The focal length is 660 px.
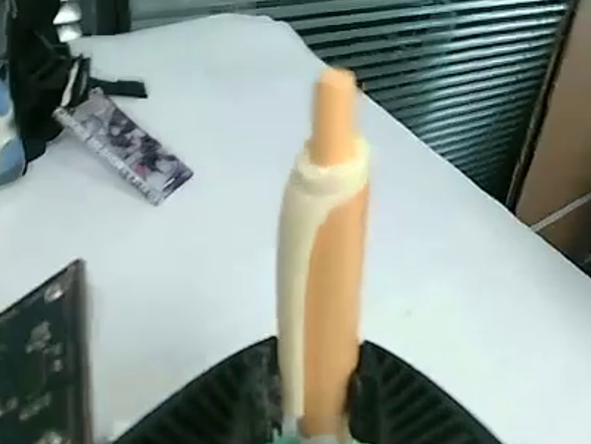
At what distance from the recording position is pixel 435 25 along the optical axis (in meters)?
0.96

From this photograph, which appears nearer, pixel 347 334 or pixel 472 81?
pixel 347 334

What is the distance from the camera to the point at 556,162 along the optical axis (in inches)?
46.00

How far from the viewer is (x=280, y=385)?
12.8 cm

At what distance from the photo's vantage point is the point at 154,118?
0.58 meters

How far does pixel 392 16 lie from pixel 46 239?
1.997 ft

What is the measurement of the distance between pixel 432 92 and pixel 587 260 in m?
0.76

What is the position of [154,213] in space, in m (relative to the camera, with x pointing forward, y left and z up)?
(0.494, 0.103, 0.006)

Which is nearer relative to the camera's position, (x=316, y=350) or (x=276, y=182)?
(x=316, y=350)

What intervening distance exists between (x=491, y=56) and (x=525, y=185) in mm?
233

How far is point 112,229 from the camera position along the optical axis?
18.73 inches

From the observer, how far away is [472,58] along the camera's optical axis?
1.04 m

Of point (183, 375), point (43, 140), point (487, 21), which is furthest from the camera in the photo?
point (487, 21)

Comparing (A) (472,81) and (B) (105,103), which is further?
(A) (472,81)

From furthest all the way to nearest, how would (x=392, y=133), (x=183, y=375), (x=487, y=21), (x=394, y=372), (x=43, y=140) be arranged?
(x=487, y=21), (x=392, y=133), (x=43, y=140), (x=183, y=375), (x=394, y=372)

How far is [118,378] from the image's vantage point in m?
0.39

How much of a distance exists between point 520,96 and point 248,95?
2.319 feet

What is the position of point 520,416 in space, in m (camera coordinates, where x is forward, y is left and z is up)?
(0.408, -0.143, -0.123)

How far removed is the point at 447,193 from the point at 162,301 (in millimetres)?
267

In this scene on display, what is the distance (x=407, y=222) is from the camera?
0.53 meters

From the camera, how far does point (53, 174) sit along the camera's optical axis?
20.02 inches

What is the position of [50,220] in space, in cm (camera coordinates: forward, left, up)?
(47.3, 16.8, 0.1)
